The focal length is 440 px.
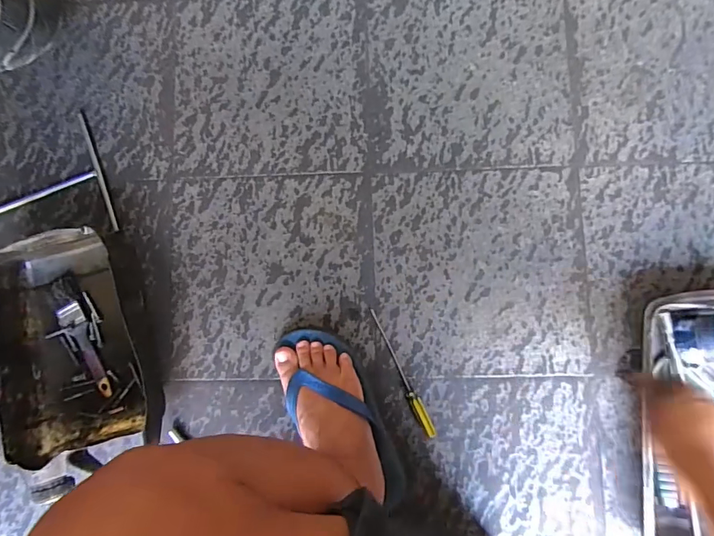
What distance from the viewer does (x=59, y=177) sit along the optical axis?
64.0cm

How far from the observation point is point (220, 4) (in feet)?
2.200

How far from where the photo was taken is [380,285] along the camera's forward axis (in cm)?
62.6

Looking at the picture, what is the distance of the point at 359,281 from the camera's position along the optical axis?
0.627 metres

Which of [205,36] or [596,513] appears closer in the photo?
[596,513]

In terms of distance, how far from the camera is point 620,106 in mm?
654

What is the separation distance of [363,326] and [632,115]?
1.629ft

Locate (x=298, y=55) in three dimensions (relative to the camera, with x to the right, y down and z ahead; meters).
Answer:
(-0.091, -0.324, 0.662)

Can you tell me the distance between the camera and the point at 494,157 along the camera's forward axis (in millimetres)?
646

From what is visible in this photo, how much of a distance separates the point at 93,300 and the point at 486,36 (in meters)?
0.697

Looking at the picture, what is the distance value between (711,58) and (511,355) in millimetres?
523

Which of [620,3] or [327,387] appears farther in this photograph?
[620,3]

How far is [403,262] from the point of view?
0.630 metres

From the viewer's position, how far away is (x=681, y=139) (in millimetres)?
649

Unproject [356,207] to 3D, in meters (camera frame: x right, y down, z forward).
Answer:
(-0.002, -0.088, 0.638)

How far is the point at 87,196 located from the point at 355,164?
15.95 inches

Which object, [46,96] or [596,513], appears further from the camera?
[46,96]

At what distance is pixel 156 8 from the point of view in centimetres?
66.8

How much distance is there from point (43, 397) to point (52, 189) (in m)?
0.301

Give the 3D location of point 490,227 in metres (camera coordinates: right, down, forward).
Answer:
(0.191, -0.058, 0.635)

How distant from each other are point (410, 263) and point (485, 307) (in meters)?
0.121
